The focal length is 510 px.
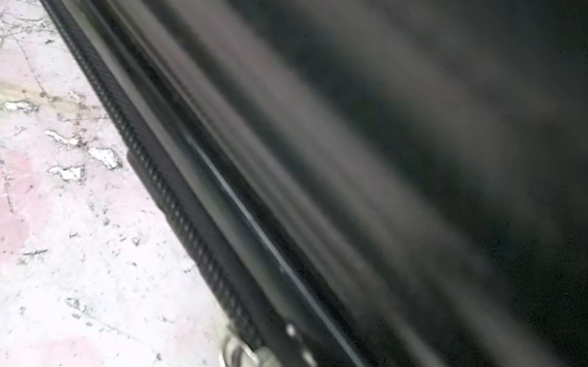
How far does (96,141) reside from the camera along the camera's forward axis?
0.24 metres

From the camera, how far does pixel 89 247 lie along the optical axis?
220 millimetres

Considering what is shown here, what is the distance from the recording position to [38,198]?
9.03 inches

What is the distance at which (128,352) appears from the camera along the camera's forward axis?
0.20 meters

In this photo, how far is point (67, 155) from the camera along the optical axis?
0.783 feet

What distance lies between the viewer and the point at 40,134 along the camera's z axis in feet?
0.80

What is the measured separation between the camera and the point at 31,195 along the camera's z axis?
23.1 centimetres

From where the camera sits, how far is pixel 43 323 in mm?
207

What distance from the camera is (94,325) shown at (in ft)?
0.68
